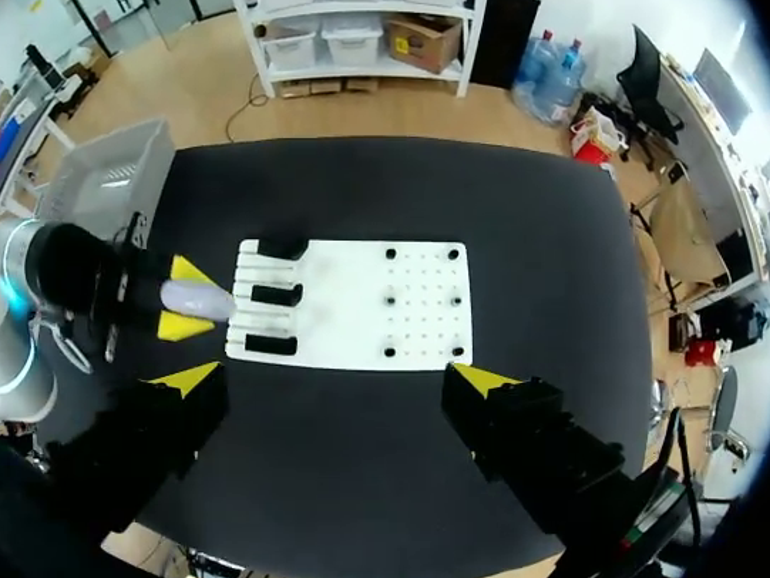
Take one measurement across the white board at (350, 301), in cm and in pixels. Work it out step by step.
True span ≈ 15.6 cm
Opposite edges: (349, 370), (351, 241)
Span in the image = √((351 - 349)² + (370 - 241)²) = 129 px
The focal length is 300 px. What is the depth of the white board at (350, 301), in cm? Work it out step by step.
Distance from the camera = focal length · true span / span in the image = 300 · 15.6 / 129 = 36.3 cm
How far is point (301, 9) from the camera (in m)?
1.030
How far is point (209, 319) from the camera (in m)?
0.198
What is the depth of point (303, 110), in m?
1.525
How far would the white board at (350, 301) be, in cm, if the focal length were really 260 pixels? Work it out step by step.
Distance from the camera = focal length · true span / span in the image = 260 · 15.6 / 129 = 31.4 cm
